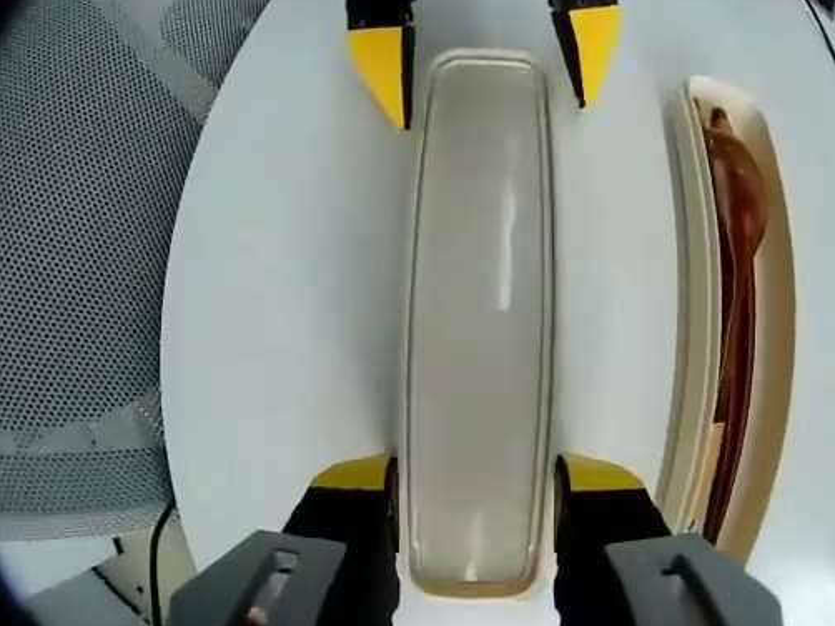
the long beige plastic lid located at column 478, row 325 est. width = 5.1 cm
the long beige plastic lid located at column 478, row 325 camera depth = 12.5 cm
